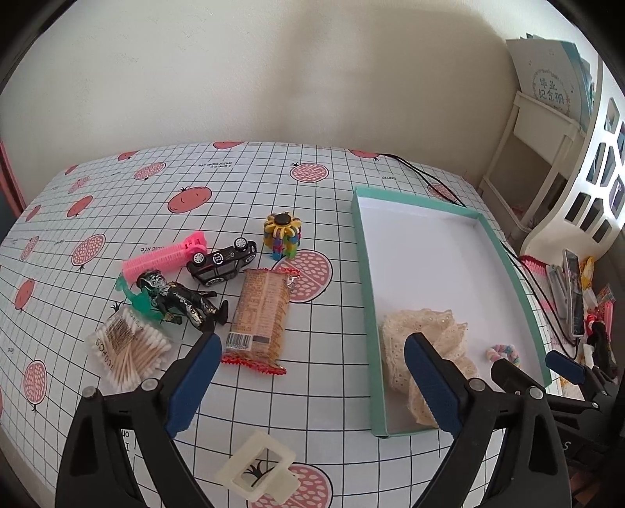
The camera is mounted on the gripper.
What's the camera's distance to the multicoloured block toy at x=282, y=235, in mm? About 232 millimeters
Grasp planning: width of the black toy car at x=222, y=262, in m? About 0.031 meters
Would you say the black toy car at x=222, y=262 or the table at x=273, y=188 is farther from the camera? The table
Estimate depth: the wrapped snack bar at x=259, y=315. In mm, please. About 189 millimeters
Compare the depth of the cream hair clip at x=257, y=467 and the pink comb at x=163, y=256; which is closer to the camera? The cream hair clip
